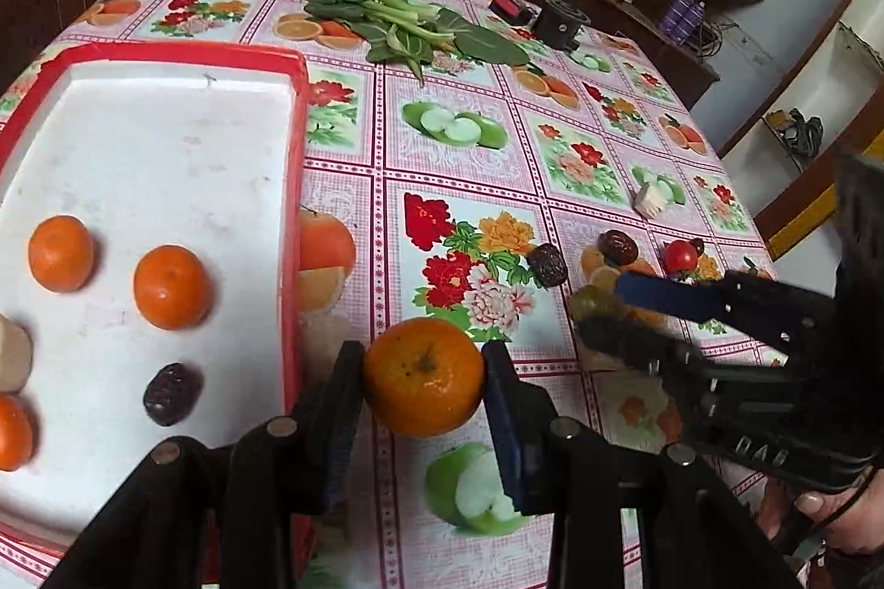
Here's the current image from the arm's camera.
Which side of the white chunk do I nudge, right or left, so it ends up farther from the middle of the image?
left
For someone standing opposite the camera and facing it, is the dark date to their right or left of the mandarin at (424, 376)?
right
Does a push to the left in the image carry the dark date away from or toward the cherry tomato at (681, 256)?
away from
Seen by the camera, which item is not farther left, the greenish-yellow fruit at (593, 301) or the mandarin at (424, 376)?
the greenish-yellow fruit
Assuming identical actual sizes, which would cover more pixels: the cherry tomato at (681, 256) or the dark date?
the dark date
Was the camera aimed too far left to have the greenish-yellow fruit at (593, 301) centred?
yes
